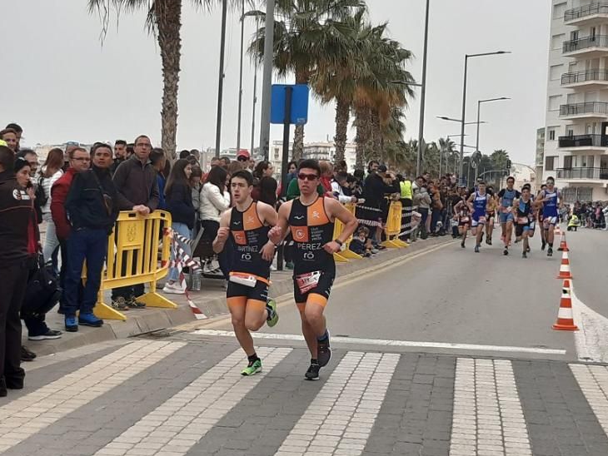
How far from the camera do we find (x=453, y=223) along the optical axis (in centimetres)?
3416

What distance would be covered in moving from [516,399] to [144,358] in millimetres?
3627

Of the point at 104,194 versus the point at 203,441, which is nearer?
the point at 203,441

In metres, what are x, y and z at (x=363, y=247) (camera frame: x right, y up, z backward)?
(1.34, -0.44, -22.30)

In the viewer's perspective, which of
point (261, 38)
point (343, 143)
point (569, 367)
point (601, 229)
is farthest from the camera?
point (601, 229)

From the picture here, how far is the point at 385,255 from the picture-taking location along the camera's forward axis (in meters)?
23.7

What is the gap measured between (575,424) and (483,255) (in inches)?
704

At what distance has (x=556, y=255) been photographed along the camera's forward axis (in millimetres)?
25842

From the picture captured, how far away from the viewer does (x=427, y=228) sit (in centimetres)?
3177

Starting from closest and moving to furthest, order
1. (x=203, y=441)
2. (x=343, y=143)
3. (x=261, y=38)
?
(x=203, y=441) < (x=261, y=38) < (x=343, y=143)

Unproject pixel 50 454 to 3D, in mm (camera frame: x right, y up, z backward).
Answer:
(-1592, -1425, -6182)

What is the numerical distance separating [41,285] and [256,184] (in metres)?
5.05

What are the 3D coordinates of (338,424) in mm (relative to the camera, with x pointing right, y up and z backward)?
(248, -1418, -7134)

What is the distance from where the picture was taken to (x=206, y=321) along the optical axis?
1220cm

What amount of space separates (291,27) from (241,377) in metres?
26.6

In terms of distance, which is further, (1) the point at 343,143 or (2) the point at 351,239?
(1) the point at 343,143

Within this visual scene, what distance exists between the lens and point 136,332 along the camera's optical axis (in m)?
11.2

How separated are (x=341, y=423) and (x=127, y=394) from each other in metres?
1.92

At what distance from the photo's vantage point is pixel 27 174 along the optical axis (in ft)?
28.7

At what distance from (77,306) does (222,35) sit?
79.1ft

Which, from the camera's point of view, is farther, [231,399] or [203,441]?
[231,399]

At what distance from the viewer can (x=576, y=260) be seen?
25116mm

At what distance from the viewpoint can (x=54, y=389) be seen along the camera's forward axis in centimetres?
813
